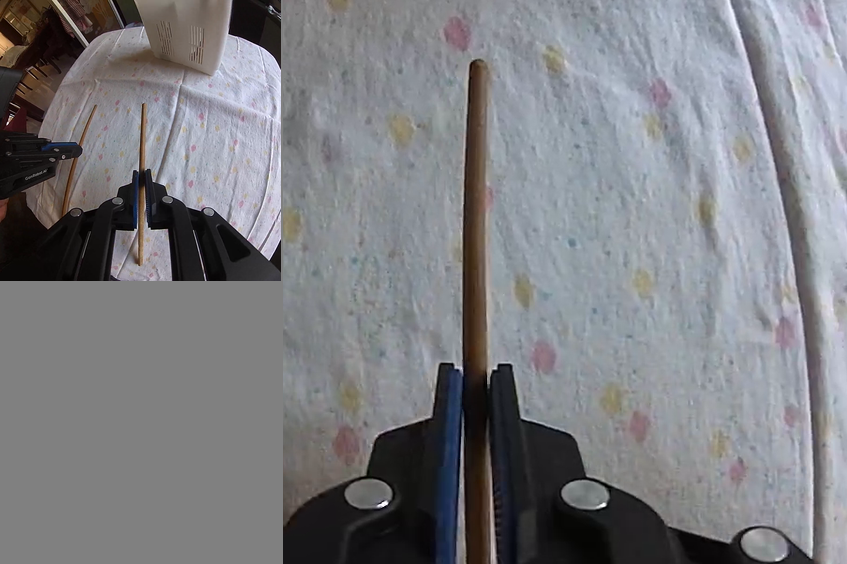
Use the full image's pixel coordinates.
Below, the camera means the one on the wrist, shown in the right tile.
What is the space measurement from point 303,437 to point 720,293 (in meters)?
0.134

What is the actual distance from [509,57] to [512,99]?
0.014 m

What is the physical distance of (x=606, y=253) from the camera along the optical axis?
17.2cm

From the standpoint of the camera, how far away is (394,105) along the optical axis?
0.154 metres

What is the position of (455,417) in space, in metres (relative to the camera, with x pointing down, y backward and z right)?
(0.025, -0.104, -0.020)

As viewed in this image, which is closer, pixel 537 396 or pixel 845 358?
pixel 537 396

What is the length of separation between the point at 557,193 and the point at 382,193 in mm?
51

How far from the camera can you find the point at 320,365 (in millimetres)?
147

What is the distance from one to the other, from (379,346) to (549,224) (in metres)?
0.059

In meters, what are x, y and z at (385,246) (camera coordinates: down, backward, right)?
(-0.010, -0.153, -0.049)

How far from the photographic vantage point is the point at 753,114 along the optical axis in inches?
7.49

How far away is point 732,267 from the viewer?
18.5 cm

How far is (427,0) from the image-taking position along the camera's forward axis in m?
0.158

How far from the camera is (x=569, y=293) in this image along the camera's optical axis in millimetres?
168

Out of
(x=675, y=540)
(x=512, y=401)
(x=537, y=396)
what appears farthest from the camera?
(x=537, y=396)

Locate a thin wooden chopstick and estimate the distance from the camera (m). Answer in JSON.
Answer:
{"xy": [476, 209], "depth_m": 0.130}

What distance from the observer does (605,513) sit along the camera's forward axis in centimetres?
7.9

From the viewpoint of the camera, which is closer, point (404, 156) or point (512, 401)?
point (512, 401)
